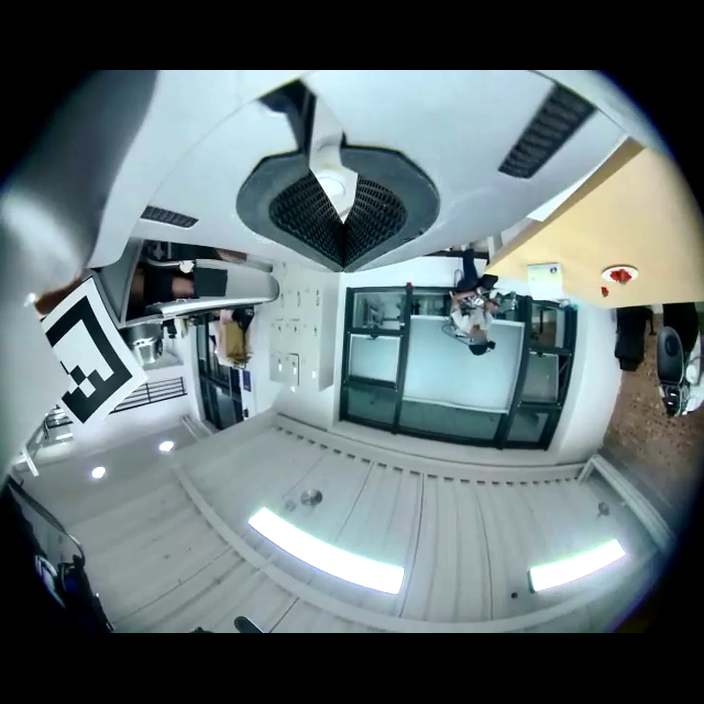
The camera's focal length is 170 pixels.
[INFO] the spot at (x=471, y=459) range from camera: 5.5 ft
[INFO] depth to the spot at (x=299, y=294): 6.5 ft
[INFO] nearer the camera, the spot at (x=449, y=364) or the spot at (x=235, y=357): the spot at (x=449, y=364)
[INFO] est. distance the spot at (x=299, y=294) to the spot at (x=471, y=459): 10.1 ft
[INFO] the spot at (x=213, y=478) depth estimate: 4.6 ft
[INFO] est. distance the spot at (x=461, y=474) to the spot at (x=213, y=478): 10.3 ft
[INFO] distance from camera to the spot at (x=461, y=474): 5.5 ft
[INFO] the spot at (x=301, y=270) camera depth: 6.3 ft
